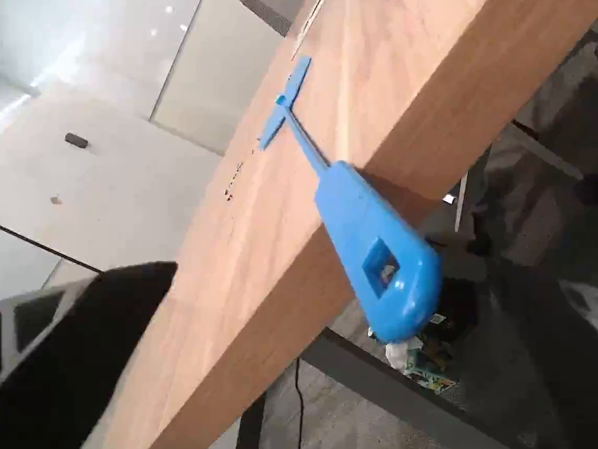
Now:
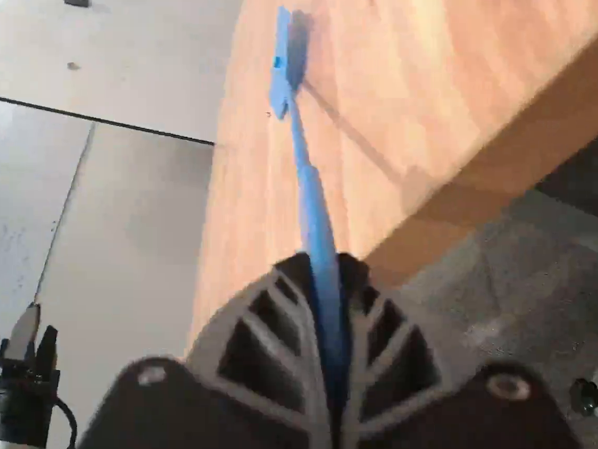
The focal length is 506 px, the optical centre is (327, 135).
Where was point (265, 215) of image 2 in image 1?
[144, 389]
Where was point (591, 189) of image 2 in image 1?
[501, 405]
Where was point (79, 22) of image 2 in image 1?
[74, 160]
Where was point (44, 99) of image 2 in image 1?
[20, 226]
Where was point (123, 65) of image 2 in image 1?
[103, 207]
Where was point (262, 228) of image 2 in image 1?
[141, 400]
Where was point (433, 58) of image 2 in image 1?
[218, 312]
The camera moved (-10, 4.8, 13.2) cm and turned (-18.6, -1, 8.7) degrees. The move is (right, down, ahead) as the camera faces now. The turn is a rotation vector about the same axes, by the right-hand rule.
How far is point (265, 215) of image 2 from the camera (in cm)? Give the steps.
Match in image 1: (144, 389)
Lens distortion: too large to triangulate
Depth ≈ 45.5 cm
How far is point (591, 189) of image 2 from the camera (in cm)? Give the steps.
Match in image 1: (501, 405)
Lens distortion: too large to triangulate
Depth ≈ 104.6 cm
